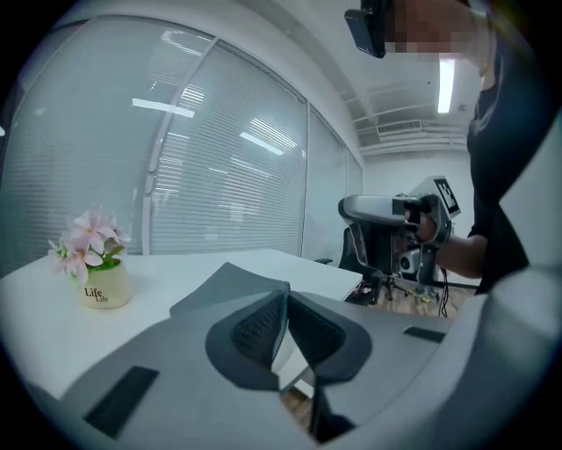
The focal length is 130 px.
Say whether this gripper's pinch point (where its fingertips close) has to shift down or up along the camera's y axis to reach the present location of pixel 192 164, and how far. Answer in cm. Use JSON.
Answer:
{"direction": "up", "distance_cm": 35.9}

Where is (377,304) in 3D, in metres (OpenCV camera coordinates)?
(1.251, 1.038, 1.367)

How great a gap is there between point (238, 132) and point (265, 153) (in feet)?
0.756

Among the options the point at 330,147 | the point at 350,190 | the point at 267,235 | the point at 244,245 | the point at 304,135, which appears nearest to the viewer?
the point at 244,245

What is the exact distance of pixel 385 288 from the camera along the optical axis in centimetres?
177.7

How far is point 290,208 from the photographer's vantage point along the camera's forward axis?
1052 millimetres

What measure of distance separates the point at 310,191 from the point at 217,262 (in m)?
1.013

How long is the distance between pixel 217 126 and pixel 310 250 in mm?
1237

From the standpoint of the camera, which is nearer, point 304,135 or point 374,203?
point 374,203

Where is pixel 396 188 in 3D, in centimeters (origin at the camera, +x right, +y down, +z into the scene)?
(241.5, -78.6, 222.9)

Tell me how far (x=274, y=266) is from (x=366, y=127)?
3566mm

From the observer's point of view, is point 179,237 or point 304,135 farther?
point 304,135

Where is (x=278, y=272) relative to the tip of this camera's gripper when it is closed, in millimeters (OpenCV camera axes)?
(-20, 125, 382)

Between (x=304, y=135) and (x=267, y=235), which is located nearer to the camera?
(x=267, y=235)

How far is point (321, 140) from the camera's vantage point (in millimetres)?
1353

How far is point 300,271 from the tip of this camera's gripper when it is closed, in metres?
0.444

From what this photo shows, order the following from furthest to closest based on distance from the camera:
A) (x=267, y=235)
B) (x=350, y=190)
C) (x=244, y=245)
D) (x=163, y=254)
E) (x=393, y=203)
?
(x=350, y=190) → (x=267, y=235) → (x=244, y=245) → (x=163, y=254) → (x=393, y=203)

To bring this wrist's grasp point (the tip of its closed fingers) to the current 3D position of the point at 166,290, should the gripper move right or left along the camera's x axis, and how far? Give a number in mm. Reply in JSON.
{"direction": "left", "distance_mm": 288}

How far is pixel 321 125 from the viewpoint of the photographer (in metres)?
1.363

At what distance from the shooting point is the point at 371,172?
256.9cm

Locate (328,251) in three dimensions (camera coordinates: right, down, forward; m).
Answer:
(0.573, 0.320, 1.552)

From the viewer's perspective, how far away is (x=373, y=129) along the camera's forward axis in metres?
2.206

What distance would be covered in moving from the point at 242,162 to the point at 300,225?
69.4cm

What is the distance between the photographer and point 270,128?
2.833 ft

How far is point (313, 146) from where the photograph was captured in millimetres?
1244

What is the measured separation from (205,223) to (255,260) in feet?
1.059

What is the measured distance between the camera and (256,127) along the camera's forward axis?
78.4cm
